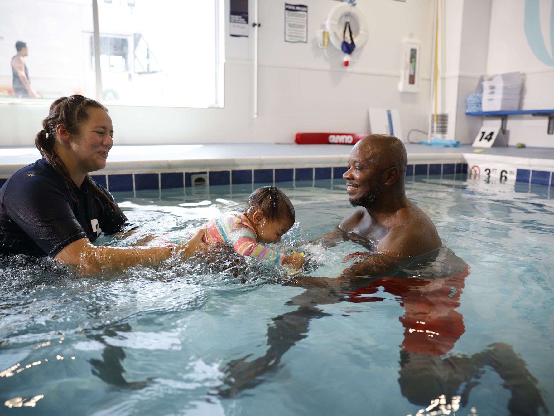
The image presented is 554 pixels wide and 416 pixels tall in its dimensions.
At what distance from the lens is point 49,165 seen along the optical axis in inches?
90.3

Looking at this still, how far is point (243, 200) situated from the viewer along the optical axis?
187 inches

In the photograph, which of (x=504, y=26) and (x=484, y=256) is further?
(x=504, y=26)

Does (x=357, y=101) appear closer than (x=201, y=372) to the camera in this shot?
No

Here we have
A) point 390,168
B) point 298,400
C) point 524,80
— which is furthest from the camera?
point 524,80

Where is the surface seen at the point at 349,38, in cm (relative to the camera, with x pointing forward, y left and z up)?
(939, -153, 360)

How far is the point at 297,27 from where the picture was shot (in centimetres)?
903

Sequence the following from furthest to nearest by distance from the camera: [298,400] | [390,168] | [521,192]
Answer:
[521,192] > [390,168] > [298,400]

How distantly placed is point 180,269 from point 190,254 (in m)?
0.10

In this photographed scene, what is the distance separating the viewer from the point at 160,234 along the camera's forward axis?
2.82 m

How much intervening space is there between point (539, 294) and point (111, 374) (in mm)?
2038

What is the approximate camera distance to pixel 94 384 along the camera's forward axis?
1.46m

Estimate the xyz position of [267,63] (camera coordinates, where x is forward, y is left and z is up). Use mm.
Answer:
(8865, 185, 2893)

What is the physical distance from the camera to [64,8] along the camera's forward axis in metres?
7.50

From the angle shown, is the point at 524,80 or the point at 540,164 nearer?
the point at 540,164

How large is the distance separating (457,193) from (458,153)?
2.38m

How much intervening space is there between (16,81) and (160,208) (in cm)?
503

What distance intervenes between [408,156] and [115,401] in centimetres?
634

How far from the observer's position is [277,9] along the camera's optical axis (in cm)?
874

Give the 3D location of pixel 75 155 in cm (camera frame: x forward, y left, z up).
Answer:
(236, 106, 28)

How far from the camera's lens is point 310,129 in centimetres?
960

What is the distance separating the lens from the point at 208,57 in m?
8.82

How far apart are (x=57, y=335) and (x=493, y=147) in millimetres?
9736
